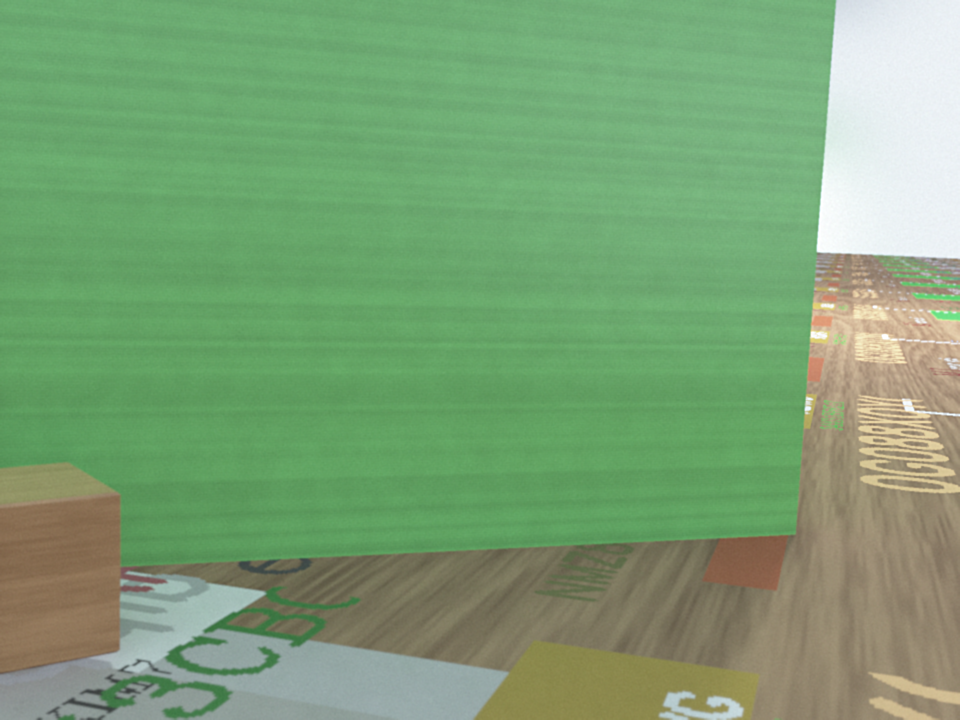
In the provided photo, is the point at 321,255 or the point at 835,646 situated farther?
the point at 321,255

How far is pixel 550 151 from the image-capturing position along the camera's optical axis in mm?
273

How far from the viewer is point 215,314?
0.835ft

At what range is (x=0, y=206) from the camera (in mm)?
239

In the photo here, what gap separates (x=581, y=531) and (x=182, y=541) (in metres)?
0.095

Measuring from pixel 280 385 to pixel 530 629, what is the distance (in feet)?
0.259

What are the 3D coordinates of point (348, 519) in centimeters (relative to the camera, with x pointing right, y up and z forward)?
(-3.0, -3.7, 26.9)

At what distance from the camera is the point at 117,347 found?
0.818 ft

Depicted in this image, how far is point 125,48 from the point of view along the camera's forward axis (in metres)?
0.242

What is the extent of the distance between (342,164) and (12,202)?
0.069 meters

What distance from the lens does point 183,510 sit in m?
0.258

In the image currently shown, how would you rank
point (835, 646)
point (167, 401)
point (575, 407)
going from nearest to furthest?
1. point (835, 646)
2. point (167, 401)
3. point (575, 407)

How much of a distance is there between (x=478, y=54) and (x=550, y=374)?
7.6cm

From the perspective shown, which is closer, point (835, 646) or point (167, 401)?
point (835, 646)

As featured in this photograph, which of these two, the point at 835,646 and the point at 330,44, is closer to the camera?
the point at 835,646

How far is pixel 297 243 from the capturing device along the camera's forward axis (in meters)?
0.258

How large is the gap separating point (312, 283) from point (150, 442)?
0.049 metres

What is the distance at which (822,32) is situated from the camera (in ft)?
0.951

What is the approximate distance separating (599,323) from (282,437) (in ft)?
0.262

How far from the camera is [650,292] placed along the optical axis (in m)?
0.285

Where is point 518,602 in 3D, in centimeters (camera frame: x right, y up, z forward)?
(0.8, -5.0, 24.3)

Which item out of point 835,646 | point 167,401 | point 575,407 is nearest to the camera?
point 835,646

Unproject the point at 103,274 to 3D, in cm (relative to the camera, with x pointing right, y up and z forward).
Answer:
(-7.9, 1.8, 24.6)
